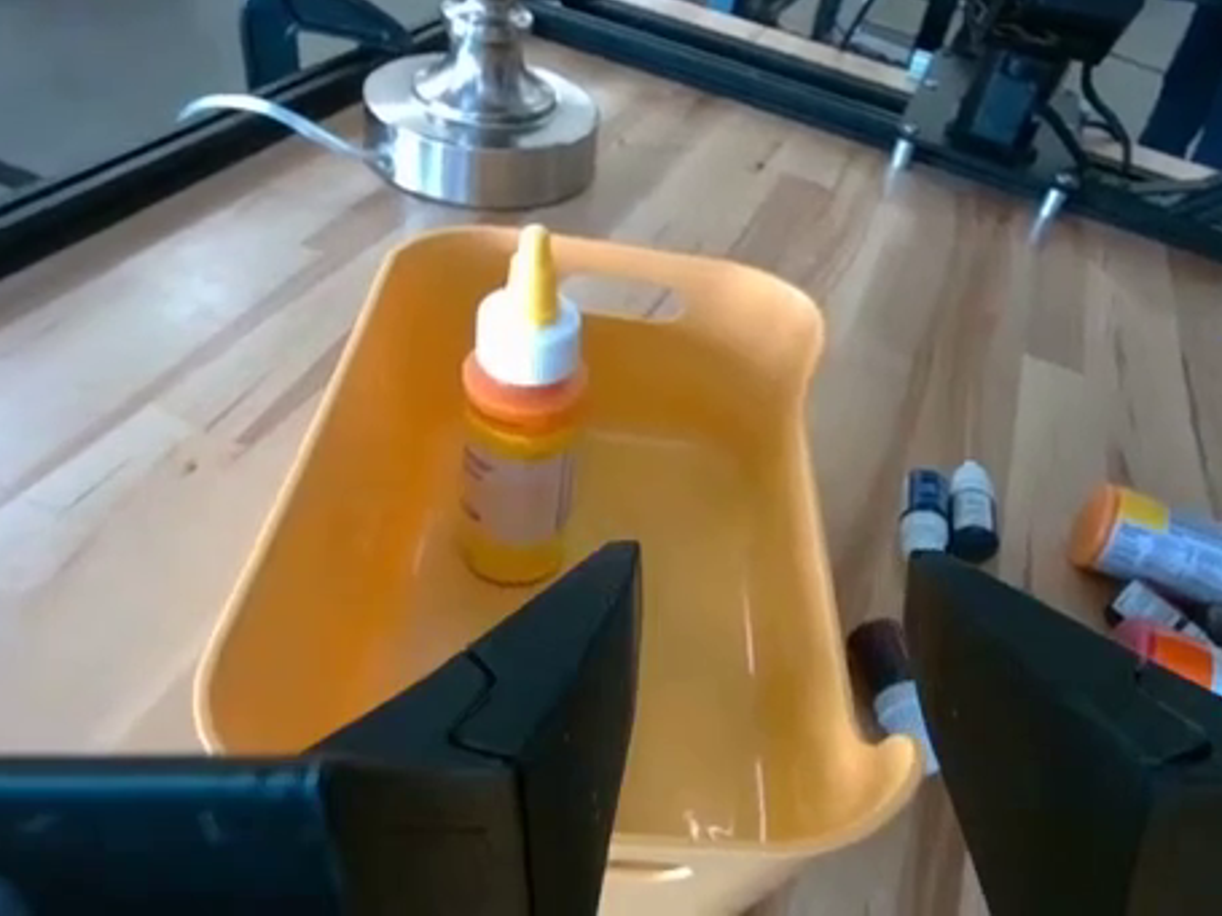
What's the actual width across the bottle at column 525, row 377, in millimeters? About 30 mm
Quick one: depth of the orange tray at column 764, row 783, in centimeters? About 25.0 cm
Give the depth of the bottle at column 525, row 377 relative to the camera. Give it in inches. About 9.0 in
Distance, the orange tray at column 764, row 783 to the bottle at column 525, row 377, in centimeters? About 13.4 cm
